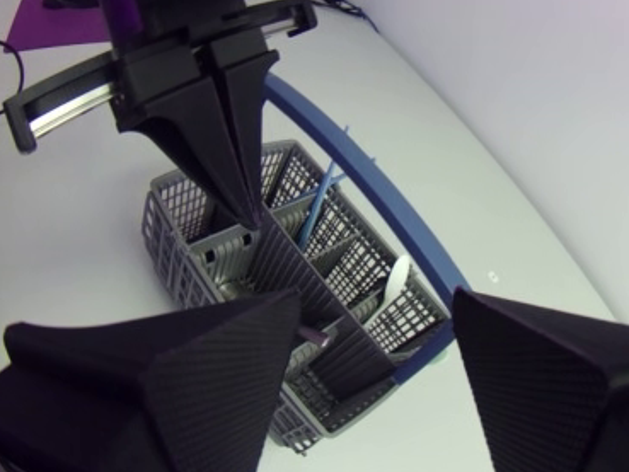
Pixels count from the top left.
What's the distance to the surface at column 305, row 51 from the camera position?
Its depth is about 72.0 centimeters.

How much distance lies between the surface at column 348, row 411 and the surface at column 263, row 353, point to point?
Estimated: 18.6 centimeters.

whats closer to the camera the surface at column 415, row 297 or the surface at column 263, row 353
Going with the surface at column 263, row 353.

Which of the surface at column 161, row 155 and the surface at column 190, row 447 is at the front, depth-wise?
The surface at column 190, row 447 is closer.

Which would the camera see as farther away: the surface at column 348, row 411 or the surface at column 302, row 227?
The surface at column 302, row 227 is deeper.

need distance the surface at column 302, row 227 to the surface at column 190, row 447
About 29.8 centimeters, straight-line.

